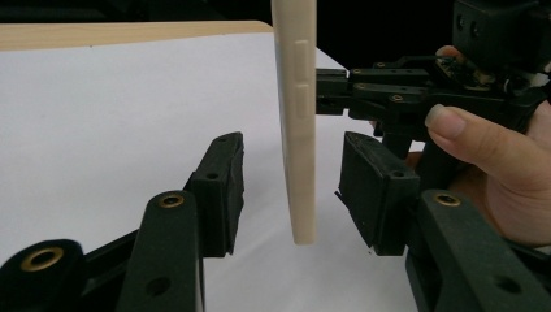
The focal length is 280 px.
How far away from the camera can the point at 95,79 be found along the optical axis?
0.997 feet

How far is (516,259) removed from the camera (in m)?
0.05

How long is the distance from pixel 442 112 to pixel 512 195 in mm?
64

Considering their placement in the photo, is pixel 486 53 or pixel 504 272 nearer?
pixel 504 272

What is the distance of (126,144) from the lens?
0.26 m

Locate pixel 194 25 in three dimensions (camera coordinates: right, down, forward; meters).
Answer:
(-0.148, -0.240, 0.515)

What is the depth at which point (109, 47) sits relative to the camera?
1.152ft

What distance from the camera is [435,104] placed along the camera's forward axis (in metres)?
0.15

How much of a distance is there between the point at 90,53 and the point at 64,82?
0.209 ft

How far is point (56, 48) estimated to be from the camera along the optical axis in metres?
0.32

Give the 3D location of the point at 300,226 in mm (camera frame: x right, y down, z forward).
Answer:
(13, 35, 141)

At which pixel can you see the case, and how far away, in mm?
(299, 130), 107 mm

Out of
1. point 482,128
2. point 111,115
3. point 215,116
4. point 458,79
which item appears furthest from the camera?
point 215,116

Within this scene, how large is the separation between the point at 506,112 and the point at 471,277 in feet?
0.45

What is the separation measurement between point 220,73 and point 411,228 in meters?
0.36

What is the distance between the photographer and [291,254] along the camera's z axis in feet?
0.77

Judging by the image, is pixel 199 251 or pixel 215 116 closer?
pixel 199 251

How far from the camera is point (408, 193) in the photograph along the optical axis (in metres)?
0.08
